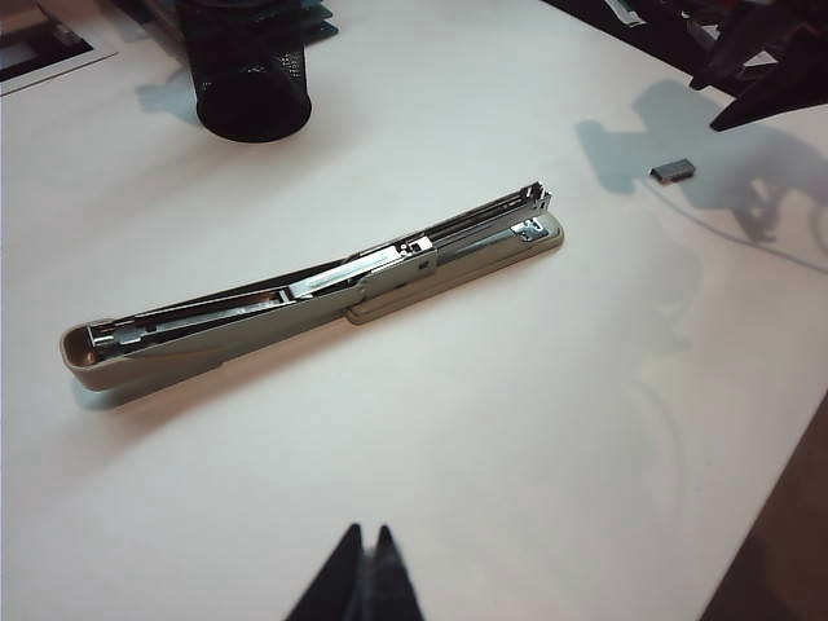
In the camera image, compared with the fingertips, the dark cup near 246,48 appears higher.
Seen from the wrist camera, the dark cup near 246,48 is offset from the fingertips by 111 millimetres left.
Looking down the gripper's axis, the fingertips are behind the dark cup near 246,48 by 354 millimetres.
